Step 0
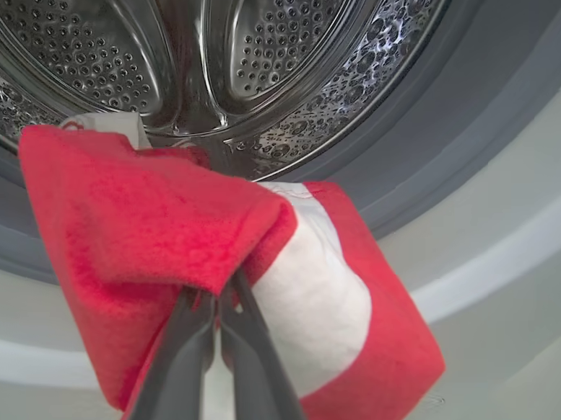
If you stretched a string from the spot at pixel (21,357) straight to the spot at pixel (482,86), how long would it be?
0.282 m.
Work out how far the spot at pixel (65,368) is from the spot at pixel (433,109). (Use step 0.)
0.253 m.
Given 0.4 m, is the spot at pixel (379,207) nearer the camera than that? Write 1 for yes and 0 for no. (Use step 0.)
1
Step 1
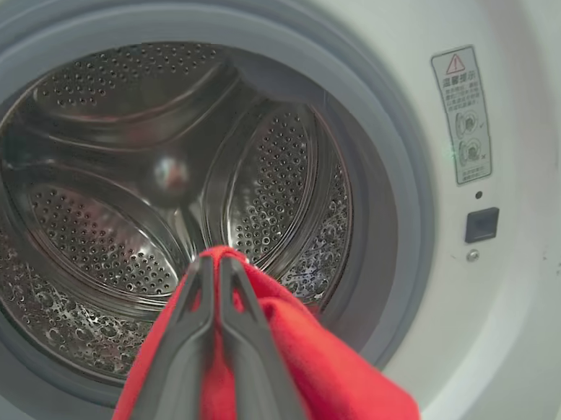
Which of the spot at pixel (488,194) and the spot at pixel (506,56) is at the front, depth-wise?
The spot at pixel (506,56).
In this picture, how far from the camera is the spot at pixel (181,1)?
0.159 m.
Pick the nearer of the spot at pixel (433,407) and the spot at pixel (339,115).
The spot at pixel (339,115).
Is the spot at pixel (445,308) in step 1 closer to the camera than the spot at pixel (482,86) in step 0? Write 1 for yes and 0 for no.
0
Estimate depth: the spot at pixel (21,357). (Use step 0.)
0.188 m.
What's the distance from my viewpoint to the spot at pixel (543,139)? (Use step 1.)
0.222 m.
